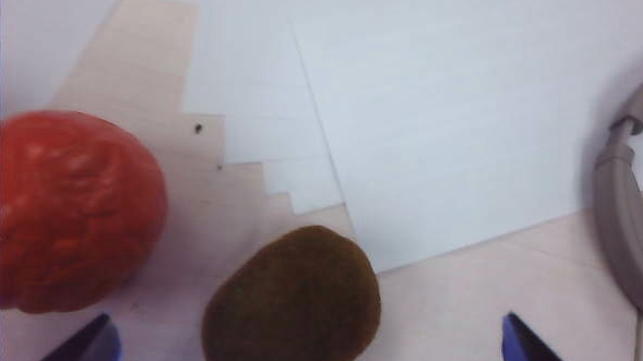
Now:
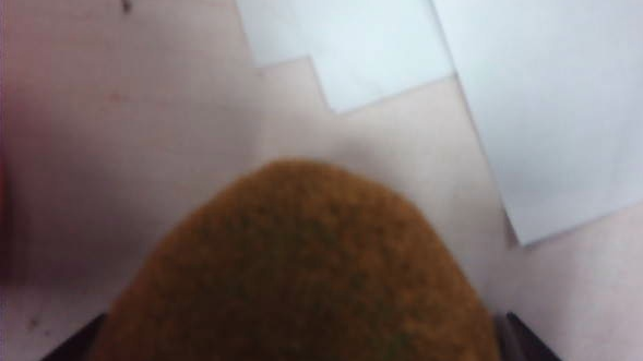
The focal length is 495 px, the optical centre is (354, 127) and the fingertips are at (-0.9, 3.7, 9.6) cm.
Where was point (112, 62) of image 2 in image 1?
[208, 188]
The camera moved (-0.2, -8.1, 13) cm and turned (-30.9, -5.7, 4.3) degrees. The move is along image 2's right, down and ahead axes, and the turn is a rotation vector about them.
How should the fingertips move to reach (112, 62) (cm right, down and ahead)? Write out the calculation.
Same point in image 1: (208, 188)
Lens distortion: small
With the camera's turn undone = (208, 188) rotated by (30.9, 5.7, -4.3) degrees = (247, -80)
Disparity in y = -80 - 62 = -142 px
Pixels from centre = -80 - 127 = -207 px
Depth = (focal length * move down - pixels from centre * move ahead) / disparity = (495 * (-8.1) - (-207) * 13) / (-142) = (-4009.5 - (-2691)) / (-142) = -1318.5 / (-142) = 9.3 cm
Right of the camera = (x - centre x) * depth / focal length = (112 - 354) * 9.3 / 495 = -4.5 cm
Down from the camera = (y - centre y) * depth / focal length = (62 - 127) * 9.3 / 495 = -1.2 cm
From the fingertips = (right, down, depth) - fingertips = (-4.5, -1.2, 9.3) - (-0.9, 3.7, 9.6) = (-3.6, -4.9, -0.3) cm
Between the fingers? no
